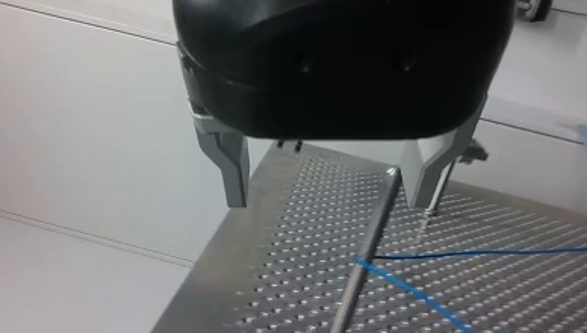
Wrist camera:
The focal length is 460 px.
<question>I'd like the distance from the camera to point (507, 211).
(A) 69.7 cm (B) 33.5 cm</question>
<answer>A</answer>
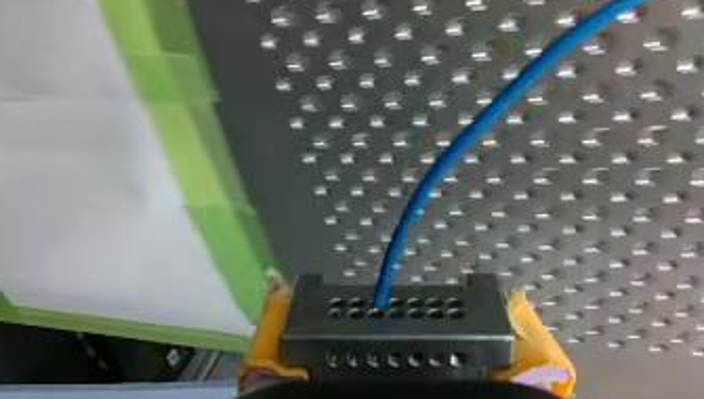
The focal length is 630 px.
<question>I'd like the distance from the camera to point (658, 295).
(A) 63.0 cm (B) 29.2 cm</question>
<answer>B</answer>
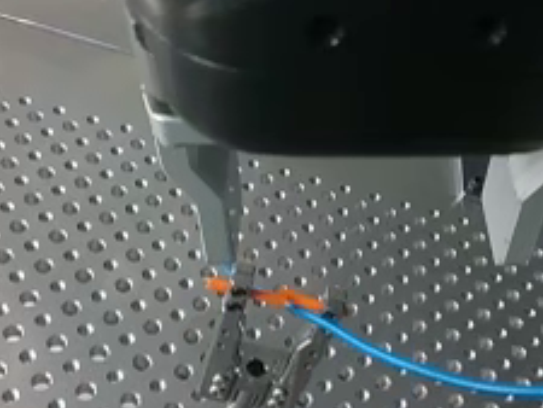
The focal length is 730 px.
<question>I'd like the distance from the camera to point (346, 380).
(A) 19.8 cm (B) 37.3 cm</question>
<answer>B</answer>
